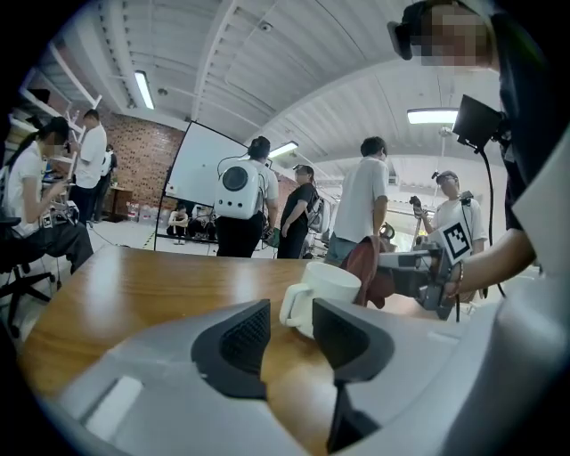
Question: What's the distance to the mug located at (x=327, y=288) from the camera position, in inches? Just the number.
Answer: 5.8

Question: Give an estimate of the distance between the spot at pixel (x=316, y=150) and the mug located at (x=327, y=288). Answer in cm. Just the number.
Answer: 339.7

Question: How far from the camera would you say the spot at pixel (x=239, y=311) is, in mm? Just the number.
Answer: 81

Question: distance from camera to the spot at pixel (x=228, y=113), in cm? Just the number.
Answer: 207.1

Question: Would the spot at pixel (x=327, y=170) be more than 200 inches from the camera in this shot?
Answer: Nope

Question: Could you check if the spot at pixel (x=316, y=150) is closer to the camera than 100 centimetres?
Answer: Nope

